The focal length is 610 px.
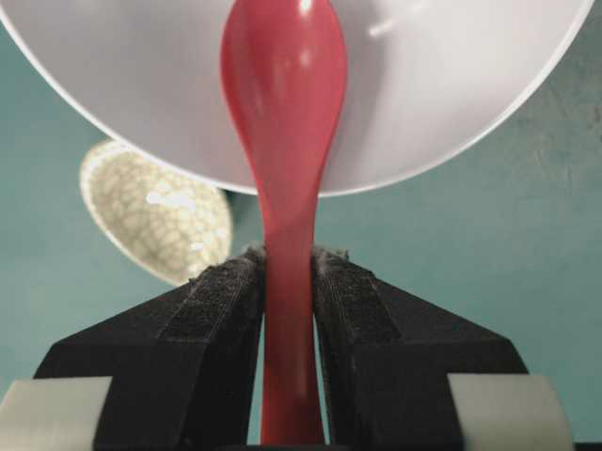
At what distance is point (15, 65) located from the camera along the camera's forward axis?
0.25 meters

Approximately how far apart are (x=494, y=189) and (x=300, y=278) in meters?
0.14

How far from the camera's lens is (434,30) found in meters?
0.18

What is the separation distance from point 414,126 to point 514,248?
0.13 metres

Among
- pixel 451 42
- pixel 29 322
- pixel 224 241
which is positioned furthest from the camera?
pixel 29 322

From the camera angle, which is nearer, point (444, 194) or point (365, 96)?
point (365, 96)

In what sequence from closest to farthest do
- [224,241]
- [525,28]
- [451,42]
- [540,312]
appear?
[525,28]
[451,42]
[224,241]
[540,312]

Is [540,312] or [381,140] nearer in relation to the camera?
[381,140]

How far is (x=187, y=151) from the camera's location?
19.2 centimetres

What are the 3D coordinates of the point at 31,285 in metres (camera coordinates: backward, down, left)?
(-0.362, 0.030, 0.157)

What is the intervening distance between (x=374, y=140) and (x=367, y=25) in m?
0.04

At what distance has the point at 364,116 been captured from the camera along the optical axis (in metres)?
0.19

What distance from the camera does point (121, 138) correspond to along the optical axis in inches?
7.26

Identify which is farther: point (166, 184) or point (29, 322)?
point (29, 322)

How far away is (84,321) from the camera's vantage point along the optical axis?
1.247 ft

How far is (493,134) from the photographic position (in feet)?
0.80

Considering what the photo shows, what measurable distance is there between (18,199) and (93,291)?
7.4 centimetres

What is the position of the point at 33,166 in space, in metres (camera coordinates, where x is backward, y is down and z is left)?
(-0.289, -0.032, 0.125)

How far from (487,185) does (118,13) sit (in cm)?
16.3

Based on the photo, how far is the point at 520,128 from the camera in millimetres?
240

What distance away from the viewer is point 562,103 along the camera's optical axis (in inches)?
9.06

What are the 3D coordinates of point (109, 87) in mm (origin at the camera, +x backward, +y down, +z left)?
(-183, -44, 56)

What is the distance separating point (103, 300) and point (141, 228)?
0.10 m
